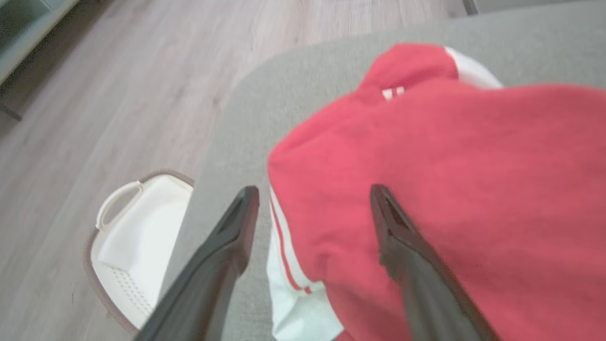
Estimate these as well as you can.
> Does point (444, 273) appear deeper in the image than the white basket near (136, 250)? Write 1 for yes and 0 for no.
0
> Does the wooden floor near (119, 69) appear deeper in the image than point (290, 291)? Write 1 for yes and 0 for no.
1
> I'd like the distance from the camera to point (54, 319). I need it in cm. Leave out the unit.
65.2
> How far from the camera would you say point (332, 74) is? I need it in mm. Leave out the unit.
288
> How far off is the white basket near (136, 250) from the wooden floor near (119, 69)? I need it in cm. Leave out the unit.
94.8
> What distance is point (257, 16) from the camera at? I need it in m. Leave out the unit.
1.108
